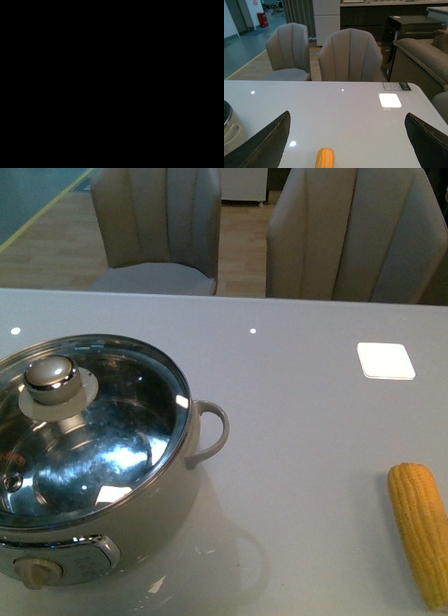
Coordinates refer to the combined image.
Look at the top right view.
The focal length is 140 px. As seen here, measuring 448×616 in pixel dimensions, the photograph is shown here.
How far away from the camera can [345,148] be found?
1.487 feet

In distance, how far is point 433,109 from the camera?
2.014 ft

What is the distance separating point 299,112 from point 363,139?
28.9 centimetres

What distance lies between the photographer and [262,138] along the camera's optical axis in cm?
7.1

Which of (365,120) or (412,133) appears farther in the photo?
(365,120)

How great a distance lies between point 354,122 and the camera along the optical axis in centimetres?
55.5

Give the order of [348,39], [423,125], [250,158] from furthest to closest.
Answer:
[348,39] → [423,125] → [250,158]

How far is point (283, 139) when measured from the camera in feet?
0.289

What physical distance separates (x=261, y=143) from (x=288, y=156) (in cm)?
42.4

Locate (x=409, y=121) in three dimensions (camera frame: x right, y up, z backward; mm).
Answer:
(50, -25, -95)

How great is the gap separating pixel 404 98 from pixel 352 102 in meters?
0.262

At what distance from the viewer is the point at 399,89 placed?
0.742 metres

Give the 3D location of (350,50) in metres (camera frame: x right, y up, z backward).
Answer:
(0.106, 0.257, -1.023)

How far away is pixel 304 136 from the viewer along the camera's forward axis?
495 mm

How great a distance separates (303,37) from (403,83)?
0.872m

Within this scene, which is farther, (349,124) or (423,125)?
(349,124)

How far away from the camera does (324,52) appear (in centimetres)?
97.4
